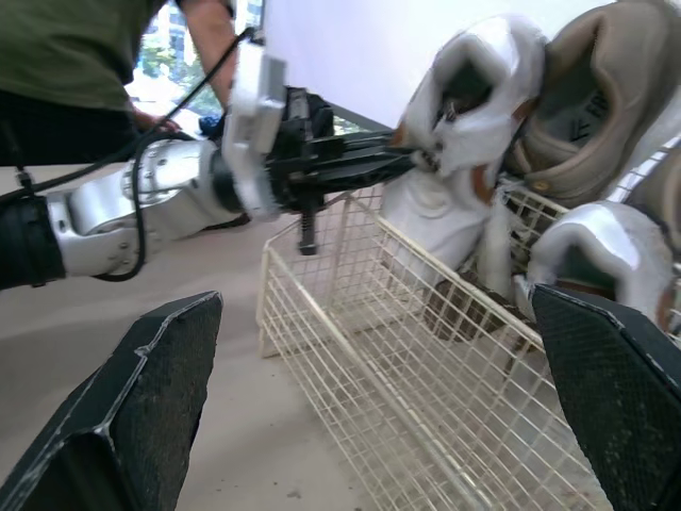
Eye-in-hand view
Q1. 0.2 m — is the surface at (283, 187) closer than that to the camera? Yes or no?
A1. No.

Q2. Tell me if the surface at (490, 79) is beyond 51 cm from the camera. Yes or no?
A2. No.

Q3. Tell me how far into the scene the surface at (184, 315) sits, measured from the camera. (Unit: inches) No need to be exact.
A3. About 3 in.

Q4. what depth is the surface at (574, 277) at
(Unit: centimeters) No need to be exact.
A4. About 19 cm.

